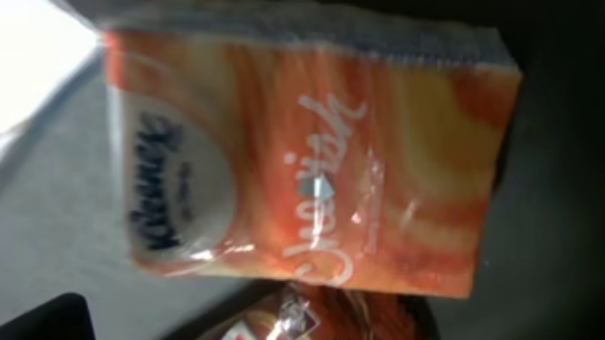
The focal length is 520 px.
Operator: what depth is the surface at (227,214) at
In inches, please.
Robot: 3.9 in
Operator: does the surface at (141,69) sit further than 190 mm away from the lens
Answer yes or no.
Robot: no
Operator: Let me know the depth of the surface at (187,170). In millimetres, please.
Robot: 94 mm
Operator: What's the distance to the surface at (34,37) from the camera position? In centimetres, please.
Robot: 9.0 cm
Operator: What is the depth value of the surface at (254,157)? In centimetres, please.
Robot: 9.3 cm
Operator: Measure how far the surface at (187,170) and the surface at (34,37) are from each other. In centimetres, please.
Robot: 3.4 cm
